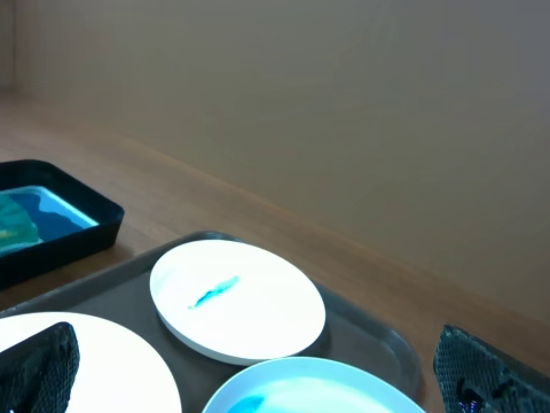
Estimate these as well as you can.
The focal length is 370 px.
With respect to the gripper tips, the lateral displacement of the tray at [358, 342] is 0.107 meters right.
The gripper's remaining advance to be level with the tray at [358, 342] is 0.228 meters.
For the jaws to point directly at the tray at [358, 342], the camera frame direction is down.
